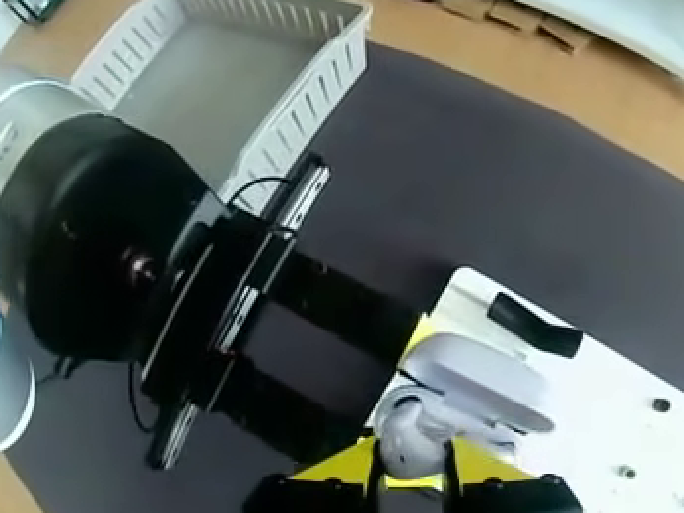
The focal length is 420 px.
Question: How far off is point 99,366 from whoever took this picture, in mm? No need to be exact. Just the number.
Answer: 370

Question: In this image, is the white slotted plastic box located at 265,4 over 300 mm away from the camera? Reply YES or NO.
Answer: YES

Question: Which is closer to where the photo was taken from, point 659,310 or point 184,231?
Answer: point 184,231

Question: Say which is nearer to the lens: point 300,121 or point 619,263.
Answer: point 619,263

Question: What is the distance between the camera and point 182,54, in mm? No need to be exact. Just the number.
Answer: 476

Question: I'm wondering how far point 659,310 is from the white slotted plastic box located at 265,4. Measure in mm. No need to be exact. Just the number.
Answer: 491

Question: In this picture, how far from the camera is point 432,239, in mm? No need to be exact. Just the number.
Answer: 328

Question: What's the as-the-crow-flies distance from point 432,239 to point 619,263, in mm? No need to be exact. Just the number.
Answer: 158

